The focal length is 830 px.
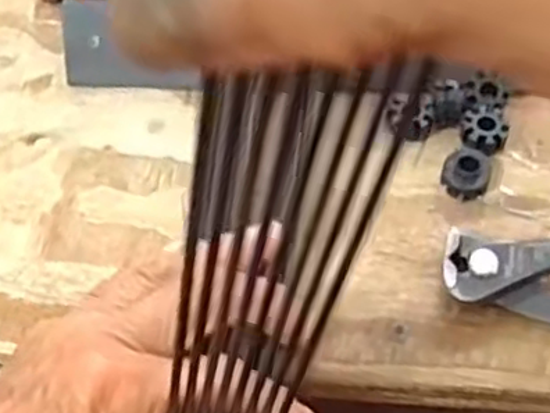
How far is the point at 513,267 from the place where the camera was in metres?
0.293

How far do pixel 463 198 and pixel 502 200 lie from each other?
15mm

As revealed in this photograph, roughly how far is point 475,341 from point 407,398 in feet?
0.103

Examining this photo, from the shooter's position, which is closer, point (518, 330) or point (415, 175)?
point (518, 330)

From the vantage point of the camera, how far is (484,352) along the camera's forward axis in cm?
29.0

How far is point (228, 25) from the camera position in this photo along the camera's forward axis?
8.7 cm

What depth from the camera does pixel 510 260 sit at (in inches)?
11.60

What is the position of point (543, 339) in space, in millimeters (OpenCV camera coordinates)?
(94, 47, 291)

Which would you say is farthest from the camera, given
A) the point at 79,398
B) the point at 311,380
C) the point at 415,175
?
the point at 415,175

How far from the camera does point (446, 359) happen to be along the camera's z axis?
0.289 metres

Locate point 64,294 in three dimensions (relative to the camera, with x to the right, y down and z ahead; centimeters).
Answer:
(-7.8, 3.3, 31.1)

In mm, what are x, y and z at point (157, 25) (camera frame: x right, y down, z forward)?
(-12, -19, 87)

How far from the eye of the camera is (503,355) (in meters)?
0.288

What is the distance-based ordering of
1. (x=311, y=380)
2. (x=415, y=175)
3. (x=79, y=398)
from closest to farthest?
(x=79, y=398)
(x=311, y=380)
(x=415, y=175)

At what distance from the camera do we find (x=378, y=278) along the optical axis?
30.9 centimetres

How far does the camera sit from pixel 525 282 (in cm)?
29.2

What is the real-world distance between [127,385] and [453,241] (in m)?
0.130

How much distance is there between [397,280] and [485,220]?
4.4cm

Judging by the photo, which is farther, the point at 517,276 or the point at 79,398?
the point at 517,276

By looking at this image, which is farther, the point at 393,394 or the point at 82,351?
the point at 393,394

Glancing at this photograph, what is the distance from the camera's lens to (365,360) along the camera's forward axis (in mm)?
289
